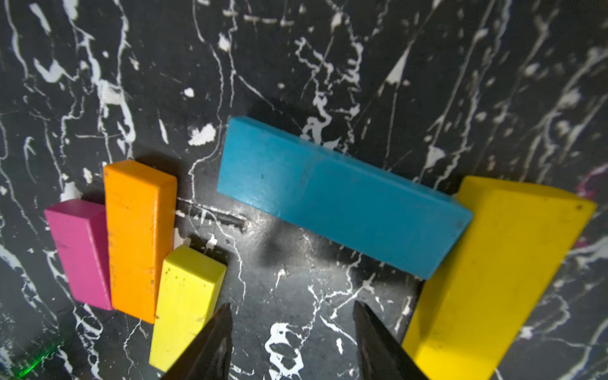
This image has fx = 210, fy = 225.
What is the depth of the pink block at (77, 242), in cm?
12.6
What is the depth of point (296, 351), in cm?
12.8
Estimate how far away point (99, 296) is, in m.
0.128
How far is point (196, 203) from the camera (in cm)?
10.9
